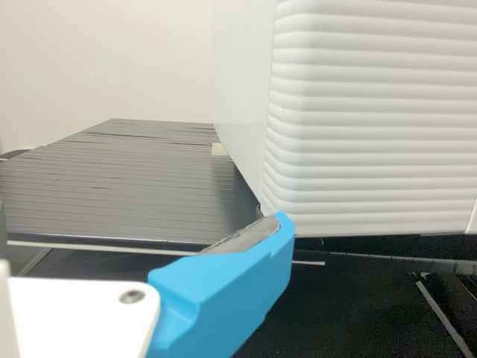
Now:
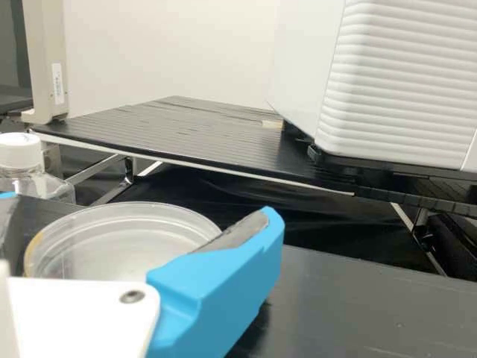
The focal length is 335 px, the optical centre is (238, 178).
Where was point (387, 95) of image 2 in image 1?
[355, 151]
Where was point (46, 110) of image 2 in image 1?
out of view
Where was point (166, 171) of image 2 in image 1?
hidden
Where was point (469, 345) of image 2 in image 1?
out of view
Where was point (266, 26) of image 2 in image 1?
[211, 29]
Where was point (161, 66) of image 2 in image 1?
[100, 83]
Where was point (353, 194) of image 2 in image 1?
[324, 264]
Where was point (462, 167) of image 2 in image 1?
[467, 230]
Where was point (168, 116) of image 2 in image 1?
[94, 157]
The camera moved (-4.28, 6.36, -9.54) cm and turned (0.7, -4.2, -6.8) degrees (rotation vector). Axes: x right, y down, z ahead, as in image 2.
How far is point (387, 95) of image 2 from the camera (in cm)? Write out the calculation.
Match in image 1: (355, 151)
Lens distortion: small
Without the rotation = (355, 151) rotated by (-0.7, 4.2, 6.8) degrees = (385, 170)
Shift in y = 170 - 95 = 75 px
Pixels from centre = 170 - 178 = -8 px
Depth = (focal length × move down - pixels from centre × move ahead) / shift = (335 × 6.36 - (-8) × (-9.54)) / 75 = (2130.6 - 76.32) / 75 = 2054.28 / 75 = 27.4 cm
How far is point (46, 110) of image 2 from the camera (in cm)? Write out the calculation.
Match in image 1: out of view, so can't triangulate
Depth ≈ 40.2 cm
